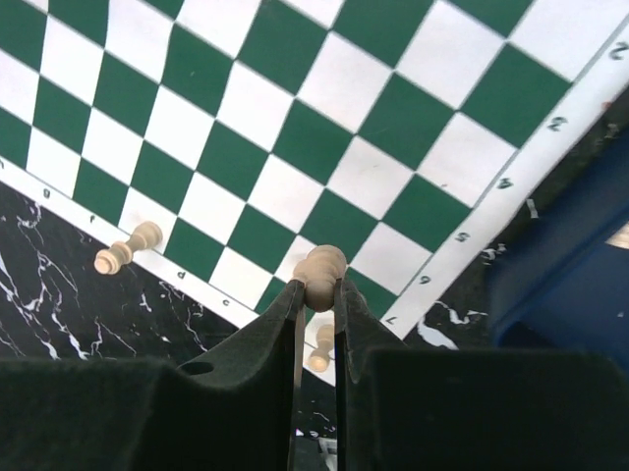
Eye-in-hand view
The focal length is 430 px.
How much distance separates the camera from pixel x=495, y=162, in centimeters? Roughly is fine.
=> From where the picture was taken, pixel x=495, y=162 is about 21 centimeters away.
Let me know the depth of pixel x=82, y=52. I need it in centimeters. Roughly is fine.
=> The z-distance from the camera to pixel x=82, y=52 is 25 centimeters.
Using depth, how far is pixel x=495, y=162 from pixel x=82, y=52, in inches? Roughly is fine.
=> The vector from pixel x=495, y=162 to pixel x=82, y=52 has a length of 9 inches.
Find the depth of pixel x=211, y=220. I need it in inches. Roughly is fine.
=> Measured from the camera, pixel x=211, y=220 is 11 inches away.
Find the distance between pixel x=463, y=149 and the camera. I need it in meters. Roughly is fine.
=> From the lens, pixel x=463, y=149 is about 0.21 meters away.
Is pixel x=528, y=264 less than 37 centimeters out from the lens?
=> Yep
